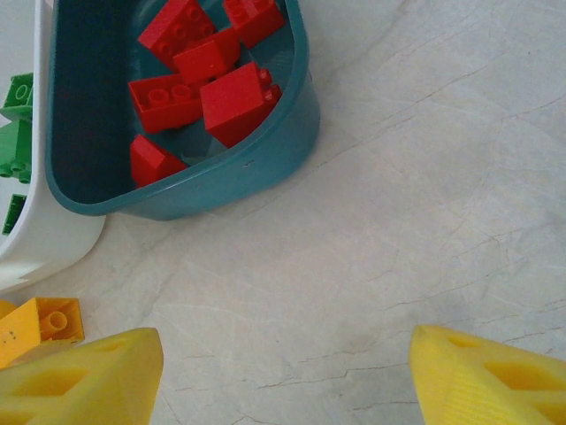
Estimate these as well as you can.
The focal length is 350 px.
Pushing the dark teal tub seen at column 97, row 53 from its right side in the image, would it travel toward the middle or the edge of the photo? the edge
Were the green lego seen at column 16, row 108 moved across to the gripper's other side, would it appear right of the gripper in the image? yes
